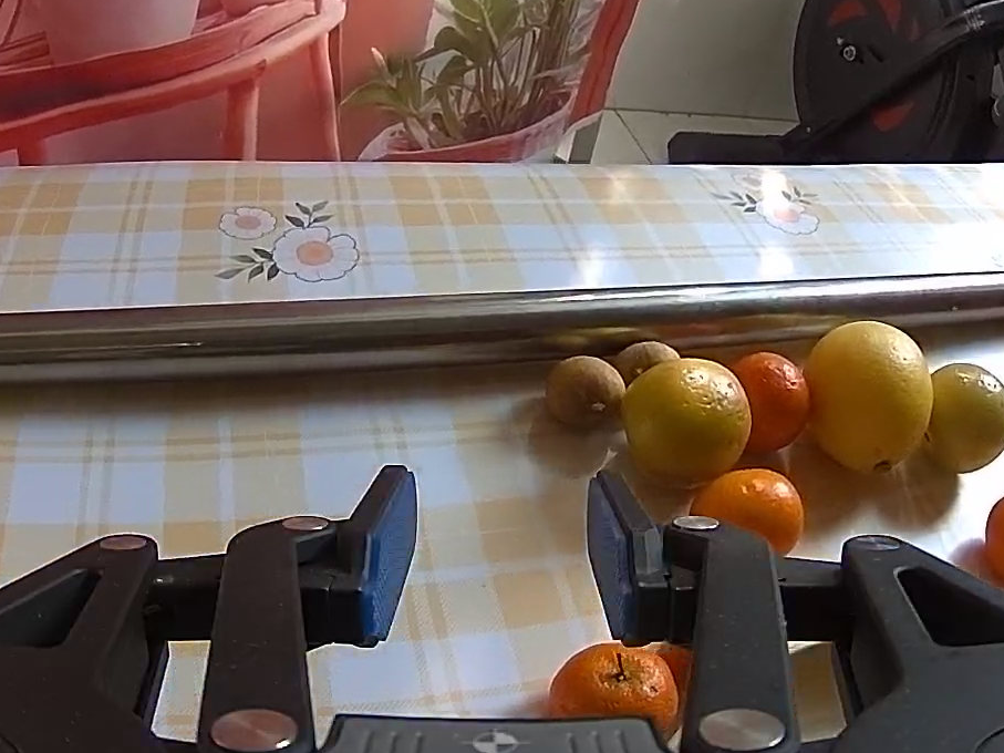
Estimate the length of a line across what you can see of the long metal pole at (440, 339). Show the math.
Real size ≈ 2.6 cm
Edges: (439, 296), (442, 365)
Size in pixels = √((442 − 439)² + (365 − 296)²) = 69 px
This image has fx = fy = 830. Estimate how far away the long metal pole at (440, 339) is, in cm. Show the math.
Distance = focal length × real size ÷ size in pixels = 830 × 2.6 ÷ 69 = 31.3 cm
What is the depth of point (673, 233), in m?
0.425
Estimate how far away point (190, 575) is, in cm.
9.1
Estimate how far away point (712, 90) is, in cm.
155.6
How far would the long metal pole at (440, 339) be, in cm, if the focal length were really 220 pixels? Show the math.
Distance = focal length × real size ÷ size in pixels = 220 × 2.6 ÷ 69 = 8.3 cm
